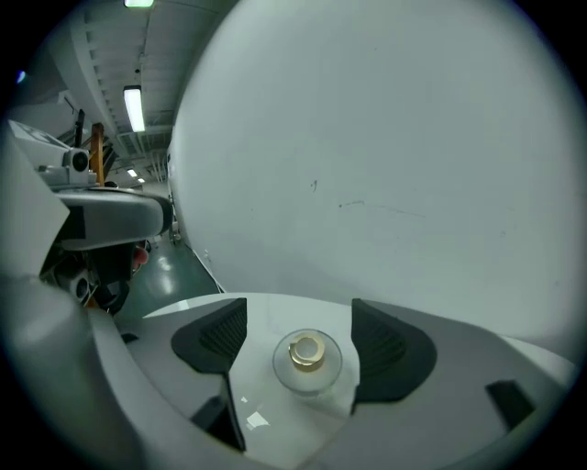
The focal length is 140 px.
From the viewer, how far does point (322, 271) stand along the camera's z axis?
303 millimetres

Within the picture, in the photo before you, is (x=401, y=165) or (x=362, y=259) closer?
(x=401, y=165)

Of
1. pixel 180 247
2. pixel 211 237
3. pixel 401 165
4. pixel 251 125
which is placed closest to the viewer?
pixel 401 165

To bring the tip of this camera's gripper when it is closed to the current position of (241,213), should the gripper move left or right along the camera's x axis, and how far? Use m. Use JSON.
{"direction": "left", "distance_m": 0.189}

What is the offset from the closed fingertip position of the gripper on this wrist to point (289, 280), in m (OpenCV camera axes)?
(-0.010, 0.086, 0.295)

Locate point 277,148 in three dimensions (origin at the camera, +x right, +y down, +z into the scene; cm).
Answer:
(-3.9, -19.3, 28.3)

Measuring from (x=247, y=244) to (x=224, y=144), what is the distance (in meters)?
0.40

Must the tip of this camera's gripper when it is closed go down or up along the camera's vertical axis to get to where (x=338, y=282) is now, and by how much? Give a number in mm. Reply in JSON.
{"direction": "down", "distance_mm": 50}

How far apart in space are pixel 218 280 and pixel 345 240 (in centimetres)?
134.3

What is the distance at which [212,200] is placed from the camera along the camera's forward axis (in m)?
0.70

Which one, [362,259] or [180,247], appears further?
[180,247]

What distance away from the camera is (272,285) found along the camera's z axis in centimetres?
48.4

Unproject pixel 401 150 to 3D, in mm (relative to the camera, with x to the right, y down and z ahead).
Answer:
(142, -111, 141)

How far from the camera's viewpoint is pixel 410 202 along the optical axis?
15.5 centimetres

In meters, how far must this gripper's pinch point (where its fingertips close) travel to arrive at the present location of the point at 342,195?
0.19

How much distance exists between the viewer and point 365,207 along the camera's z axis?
20.2 centimetres

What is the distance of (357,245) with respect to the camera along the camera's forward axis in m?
0.23

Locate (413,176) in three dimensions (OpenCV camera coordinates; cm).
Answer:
(15.6, -7.5, 14.3)

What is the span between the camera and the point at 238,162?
409 millimetres

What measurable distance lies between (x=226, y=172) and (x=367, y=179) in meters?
0.51

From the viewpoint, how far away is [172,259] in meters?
2.20

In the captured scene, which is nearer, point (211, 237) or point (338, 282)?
point (338, 282)

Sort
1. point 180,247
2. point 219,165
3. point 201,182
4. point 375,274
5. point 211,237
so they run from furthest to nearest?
point 180,247 → point 211,237 → point 201,182 → point 219,165 → point 375,274

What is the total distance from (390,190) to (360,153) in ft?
0.23

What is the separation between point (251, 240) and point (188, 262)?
2.34m

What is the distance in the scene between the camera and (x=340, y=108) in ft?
0.56

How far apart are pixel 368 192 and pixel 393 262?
0.12m
